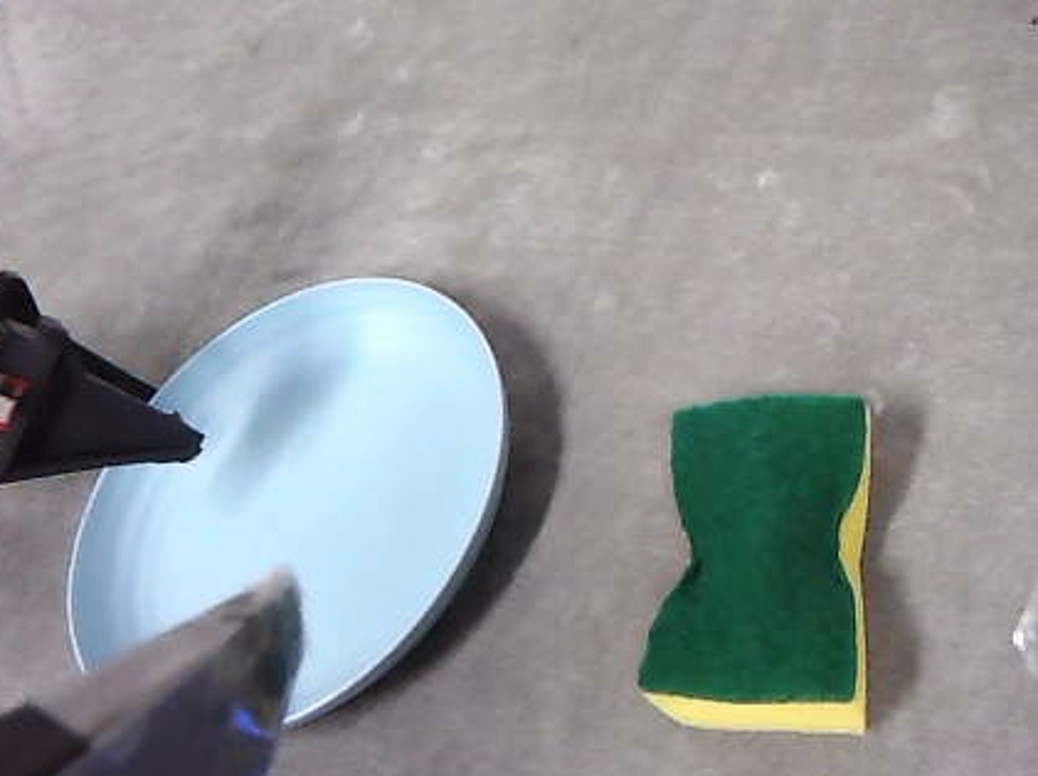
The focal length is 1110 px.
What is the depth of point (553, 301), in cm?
47.1
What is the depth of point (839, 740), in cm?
33.2
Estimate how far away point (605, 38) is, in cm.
54.9
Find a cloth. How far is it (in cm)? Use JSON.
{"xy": [770, 555], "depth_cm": 33.8}
